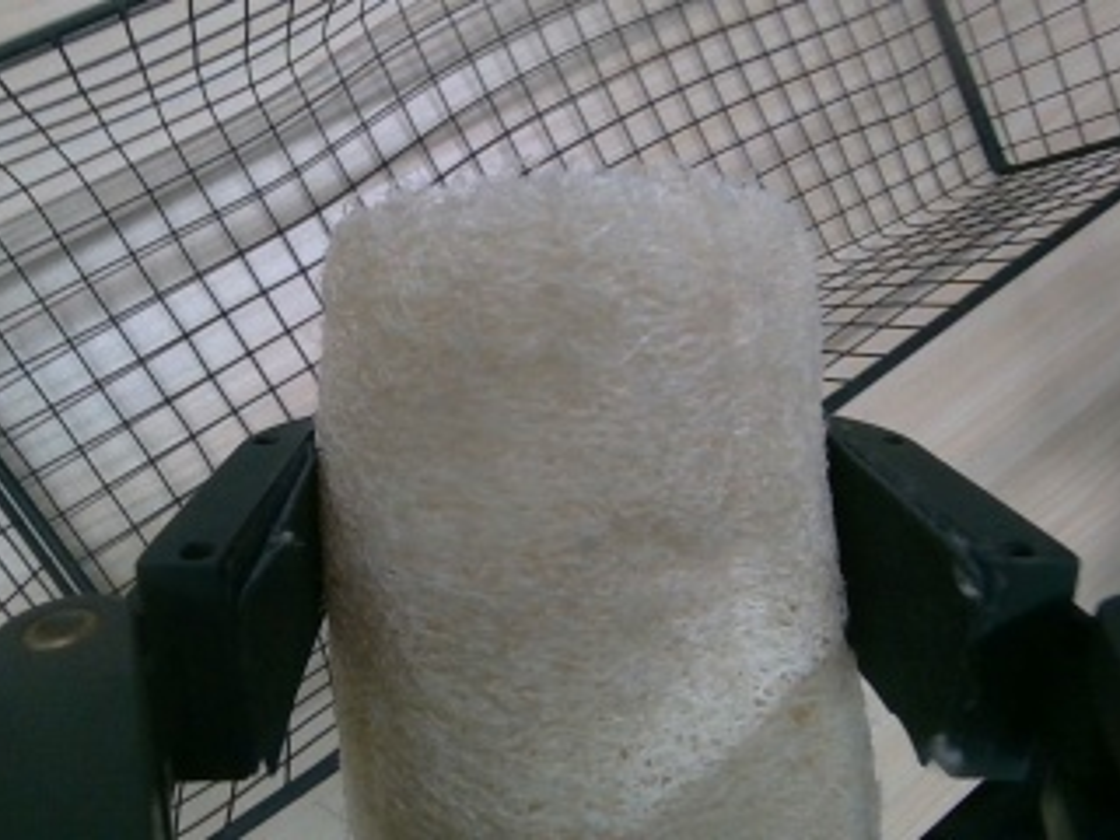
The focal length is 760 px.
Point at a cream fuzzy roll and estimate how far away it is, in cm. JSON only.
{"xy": [596, 677], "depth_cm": 7.4}
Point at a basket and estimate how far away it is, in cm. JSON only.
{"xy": [40, 239], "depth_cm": 20.0}
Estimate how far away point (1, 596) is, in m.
0.199
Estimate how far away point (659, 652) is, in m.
0.074
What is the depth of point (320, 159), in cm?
22.3
